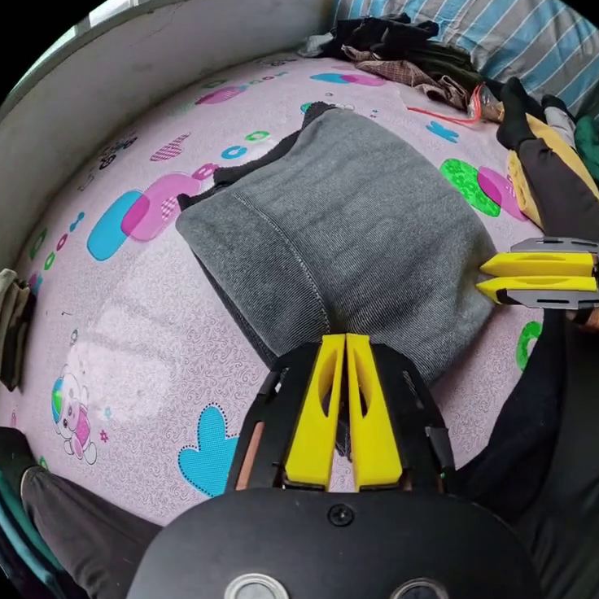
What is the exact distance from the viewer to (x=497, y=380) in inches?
7.06

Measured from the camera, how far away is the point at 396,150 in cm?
23.5

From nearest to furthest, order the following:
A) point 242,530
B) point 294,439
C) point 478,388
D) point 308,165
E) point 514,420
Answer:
1. point 242,530
2. point 294,439
3. point 514,420
4. point 478,388
5. point 308,165

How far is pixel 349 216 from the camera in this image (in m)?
0.20

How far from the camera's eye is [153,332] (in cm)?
23.1

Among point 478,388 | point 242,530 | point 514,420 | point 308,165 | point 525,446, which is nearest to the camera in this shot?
point 242,530

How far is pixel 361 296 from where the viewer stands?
0.17m

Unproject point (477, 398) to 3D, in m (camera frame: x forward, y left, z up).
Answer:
(0.175, -0.185, -0.097)

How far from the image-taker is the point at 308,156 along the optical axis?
0.26 meters

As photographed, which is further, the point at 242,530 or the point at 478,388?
the point at 478,388

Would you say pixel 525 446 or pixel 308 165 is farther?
pixel 308 165

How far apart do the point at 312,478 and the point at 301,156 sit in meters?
0.32

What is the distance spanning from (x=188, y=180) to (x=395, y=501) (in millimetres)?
423

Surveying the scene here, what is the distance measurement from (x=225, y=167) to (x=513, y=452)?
0.49m

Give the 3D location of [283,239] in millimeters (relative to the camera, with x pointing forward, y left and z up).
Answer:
(192, 14, 50)

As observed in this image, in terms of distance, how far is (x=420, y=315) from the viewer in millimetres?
171

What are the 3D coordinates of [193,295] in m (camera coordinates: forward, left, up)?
(0.244, 0.118, 0.008)

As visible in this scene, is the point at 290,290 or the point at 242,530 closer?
the point at 242,530

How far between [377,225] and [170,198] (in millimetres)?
302

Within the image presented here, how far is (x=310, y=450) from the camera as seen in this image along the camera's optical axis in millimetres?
61

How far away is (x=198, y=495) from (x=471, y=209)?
0.42 metres

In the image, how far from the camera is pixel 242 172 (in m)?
0.29

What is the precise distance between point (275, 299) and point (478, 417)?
0.23 m
